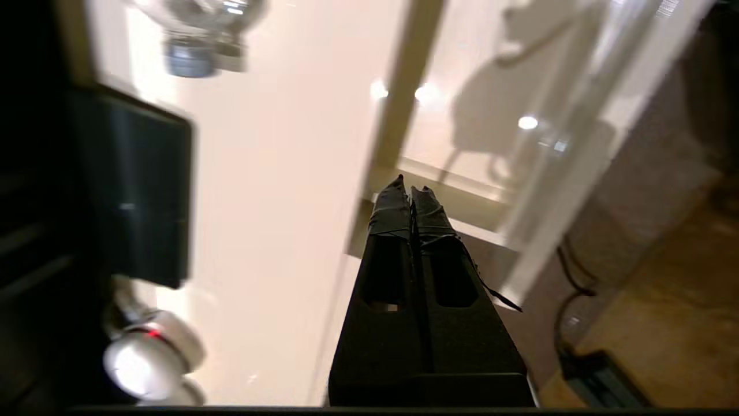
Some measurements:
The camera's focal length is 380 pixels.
Q: From where the camera is, is point <407, 166> the more distant one compared to point <525, 281>? (yes/no)
A: yes
Q: From where the camera is, is point <547, 132> the more distant one compared to point <646, 48>? (yes/no)
A: yes
Q: From where the camera is, is point <360, 212> the more distant one compared to point <459, 198>? (yes/no)
A: no
